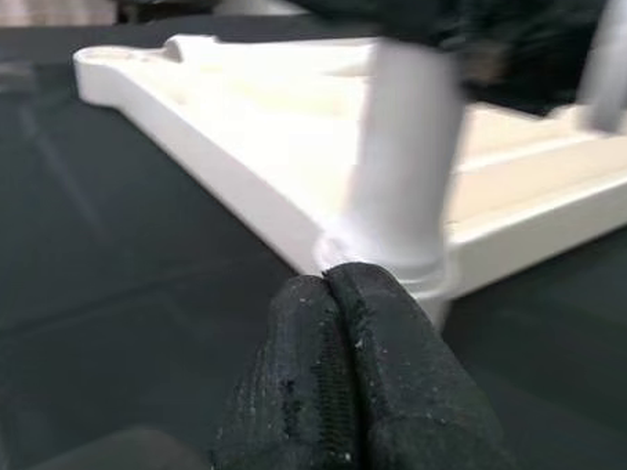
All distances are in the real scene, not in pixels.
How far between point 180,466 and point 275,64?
13.86 inches

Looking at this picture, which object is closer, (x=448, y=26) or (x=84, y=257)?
(x=448, y=26)

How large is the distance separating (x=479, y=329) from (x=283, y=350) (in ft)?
0.62

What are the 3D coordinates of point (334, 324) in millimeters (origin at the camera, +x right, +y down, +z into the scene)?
(3, 12, 77)

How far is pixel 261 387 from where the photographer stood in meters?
0.07

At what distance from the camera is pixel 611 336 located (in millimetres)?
248

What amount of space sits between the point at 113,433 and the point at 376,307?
0.441ft

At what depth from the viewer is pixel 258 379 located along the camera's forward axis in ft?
0.23

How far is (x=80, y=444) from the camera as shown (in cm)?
17.2

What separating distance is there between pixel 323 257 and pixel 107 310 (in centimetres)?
9.3

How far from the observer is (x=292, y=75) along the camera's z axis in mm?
449

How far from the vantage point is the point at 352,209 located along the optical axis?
198mm

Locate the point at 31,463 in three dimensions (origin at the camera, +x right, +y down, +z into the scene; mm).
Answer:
(-84, 68, 164)

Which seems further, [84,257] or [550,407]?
[84,257]

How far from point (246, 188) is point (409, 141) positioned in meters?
0.13

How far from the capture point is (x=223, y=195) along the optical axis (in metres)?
0.30

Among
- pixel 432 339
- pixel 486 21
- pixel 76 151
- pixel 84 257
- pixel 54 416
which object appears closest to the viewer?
pixel 432 339

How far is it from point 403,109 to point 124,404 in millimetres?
132

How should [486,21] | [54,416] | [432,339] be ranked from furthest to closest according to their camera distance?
[54,416]
[486,21]
[432,339]

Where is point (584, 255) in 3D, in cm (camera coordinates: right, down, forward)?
(14.6, 1.1, 30.7)

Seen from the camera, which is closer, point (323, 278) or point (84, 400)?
point (323, 278)

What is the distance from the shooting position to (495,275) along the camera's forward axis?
0.27 metres

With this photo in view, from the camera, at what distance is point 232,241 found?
0.28 meters
